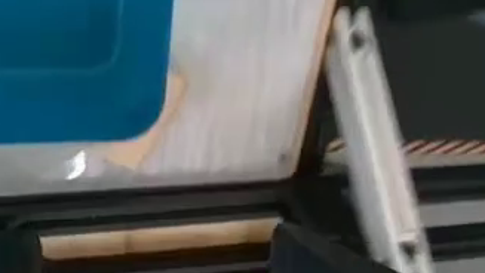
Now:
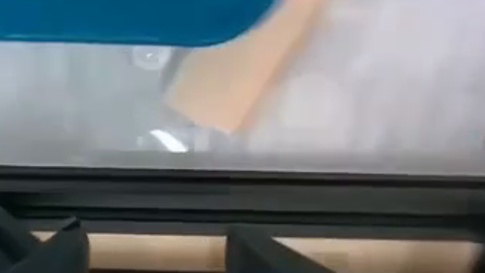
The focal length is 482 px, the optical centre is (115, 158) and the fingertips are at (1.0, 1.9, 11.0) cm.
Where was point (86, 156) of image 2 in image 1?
[40, 186]
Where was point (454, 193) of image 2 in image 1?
[263, 191]
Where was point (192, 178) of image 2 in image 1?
[111, 196]
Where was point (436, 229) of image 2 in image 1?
[256, 213]
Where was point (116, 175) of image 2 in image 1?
[62, 197]
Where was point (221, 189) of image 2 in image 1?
[130, 201]
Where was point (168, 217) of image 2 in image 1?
[99, 221]
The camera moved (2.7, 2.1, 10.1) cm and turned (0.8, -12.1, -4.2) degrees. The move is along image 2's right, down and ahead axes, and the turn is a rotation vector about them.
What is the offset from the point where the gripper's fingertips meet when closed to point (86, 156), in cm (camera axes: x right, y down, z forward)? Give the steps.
Same point in image 1: (40, 186)
Lens distortion: small
Without the rotation = (40, 186) rotated by (-0.8, 12.1, 4.2) degrees = (140, 191)
Disparity in x = 140 − 86 = 54 px
Pixels from centre = 140 − 115 = 25 px
Depth = (focal length × move right − pixels from centre × move ahead) / disparity = (482 × 2.7 − 25 × 10.1) / 54 = (1301.4 − 252.5) / 54 = 1048.9 / 54 = 19.4 cm
Right of the camera = (x − centre x) × depth / focal length = (86 − 115) × 19.4 / 482 = -1.2 cm
Down from the camera = (y − centre y) × depth / focal length = (156 − 158) × 19.4 / 482 = -0.1 cm
From the fingertips = (right, down, depth) − fingertips = (-1.2, -0.1, 19.4) − (1.0, 1.9, 11.0) = (-2.2, -2.0, 8.4) cm
If I closed now, would that point be between the fingertips? no
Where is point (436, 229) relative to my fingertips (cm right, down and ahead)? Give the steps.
Same point in image 1: (256, 213)
Lens distortion: too large to triangulate
Depth by eye ≈ 17.7 cm
Right of the camera = (x − centre x) × depth / focal length = (436 − 115) × 17.7 / 482 = 11.8 cm
Down from the camera = (y − centre y) × depth / focal length = (229 − 158) × 17.7 / 482 = 2.6 cm
From the fingertips = (right, down, depth) − fingertips = (11.8, 2.6, 17.7) − (1.0, 1.9, 11.0) = (10.8, 0.7, 6.7) cm
If I closed now, would that point be between the fingertips? no
